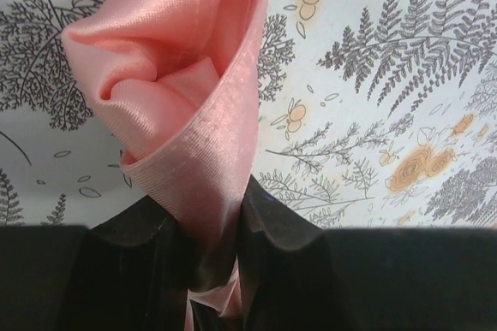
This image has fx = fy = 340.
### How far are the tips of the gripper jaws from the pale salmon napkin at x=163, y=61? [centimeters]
6.8 centimeters

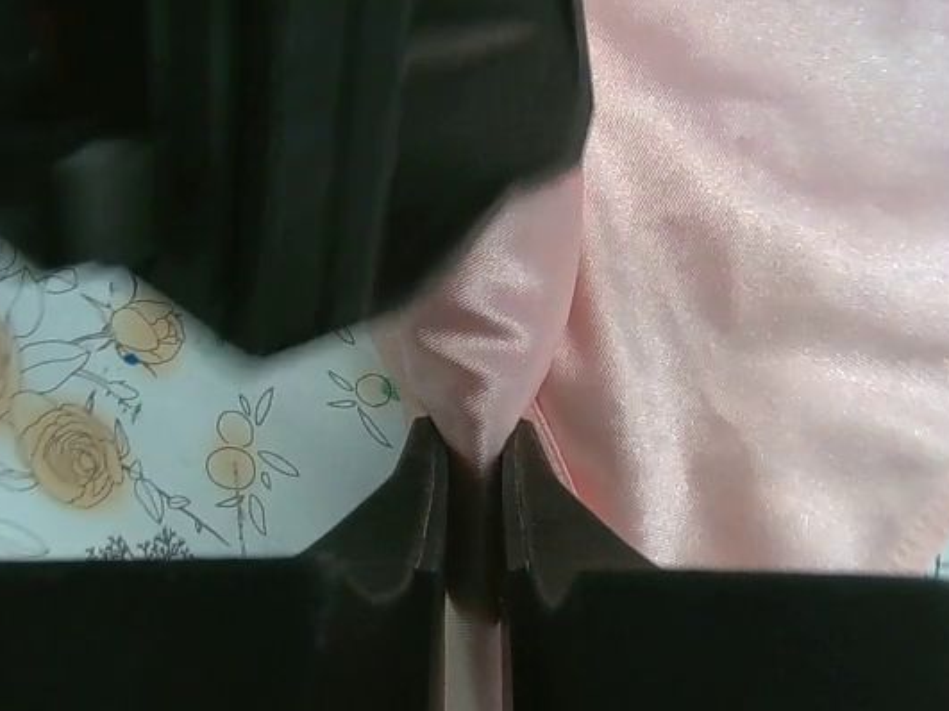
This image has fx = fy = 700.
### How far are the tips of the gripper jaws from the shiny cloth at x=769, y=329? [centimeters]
6.6 centimeters

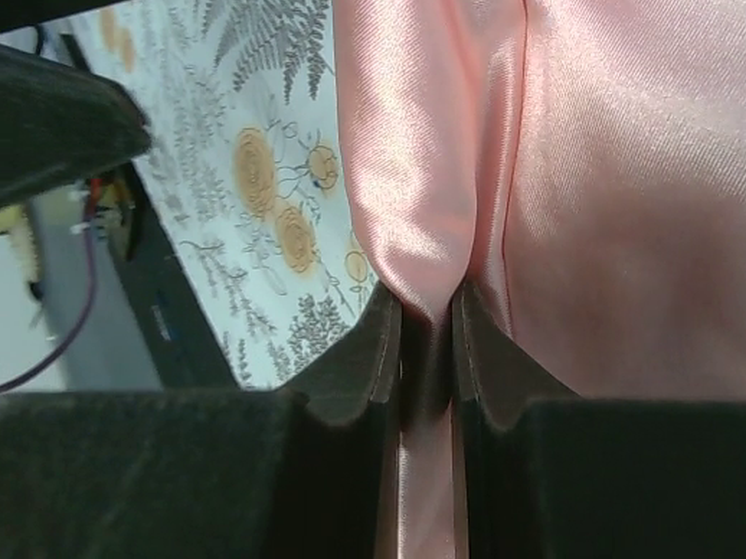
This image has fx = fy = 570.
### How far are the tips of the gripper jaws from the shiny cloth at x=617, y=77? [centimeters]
7.0 centimeters

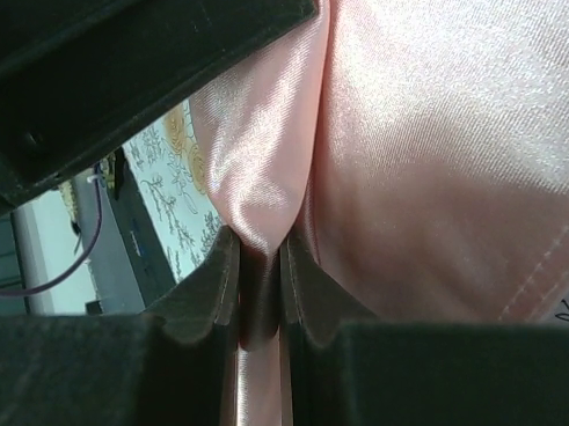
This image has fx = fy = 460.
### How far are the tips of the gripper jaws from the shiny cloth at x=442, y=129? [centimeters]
6.9 centimeters

